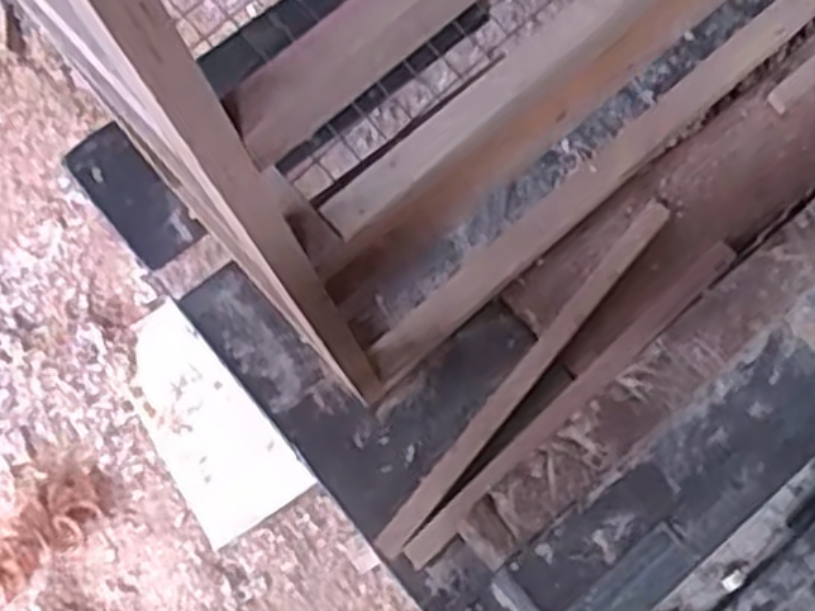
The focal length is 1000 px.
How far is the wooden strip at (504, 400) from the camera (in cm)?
63.7
